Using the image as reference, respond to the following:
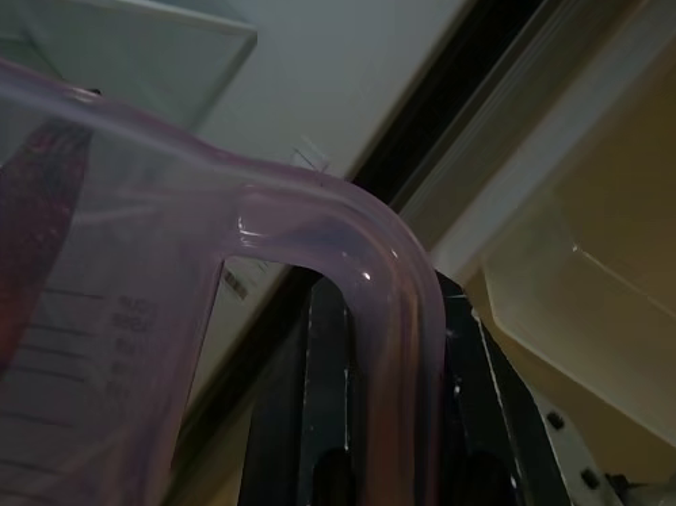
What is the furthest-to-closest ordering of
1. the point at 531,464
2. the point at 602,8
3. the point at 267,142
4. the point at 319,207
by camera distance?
1. the point at 267,142
2. the point at 602,8
3. the point at 319,207
4. the point at 531,464

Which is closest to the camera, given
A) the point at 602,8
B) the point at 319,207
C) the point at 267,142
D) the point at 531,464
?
the point at 531,464

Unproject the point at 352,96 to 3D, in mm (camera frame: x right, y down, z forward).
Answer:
(10, -99, 345)

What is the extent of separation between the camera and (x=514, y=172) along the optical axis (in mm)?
311

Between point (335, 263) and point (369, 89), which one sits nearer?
point (335, 263)

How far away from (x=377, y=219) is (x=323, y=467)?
0.123 ft

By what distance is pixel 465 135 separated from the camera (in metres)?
0.318

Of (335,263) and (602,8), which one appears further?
(602,8)

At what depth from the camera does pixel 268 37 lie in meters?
0.363

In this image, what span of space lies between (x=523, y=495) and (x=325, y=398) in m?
0.025

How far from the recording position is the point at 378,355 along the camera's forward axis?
8.0 cm

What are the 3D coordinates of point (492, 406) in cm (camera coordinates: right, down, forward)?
(1.9, 1.9, 6.9)

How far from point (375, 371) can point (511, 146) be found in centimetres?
25.7

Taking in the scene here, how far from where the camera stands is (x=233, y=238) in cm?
9.7

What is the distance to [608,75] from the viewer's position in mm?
281

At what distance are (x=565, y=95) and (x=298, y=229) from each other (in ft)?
0.820

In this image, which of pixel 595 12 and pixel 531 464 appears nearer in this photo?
pixel 531 464

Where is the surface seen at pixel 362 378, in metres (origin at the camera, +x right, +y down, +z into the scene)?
(0.004, 0.018, 0.080)

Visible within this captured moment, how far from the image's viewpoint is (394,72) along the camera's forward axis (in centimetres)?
32.9

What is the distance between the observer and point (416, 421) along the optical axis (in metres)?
0.078

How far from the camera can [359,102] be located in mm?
344

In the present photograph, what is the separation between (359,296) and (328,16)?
0.301m
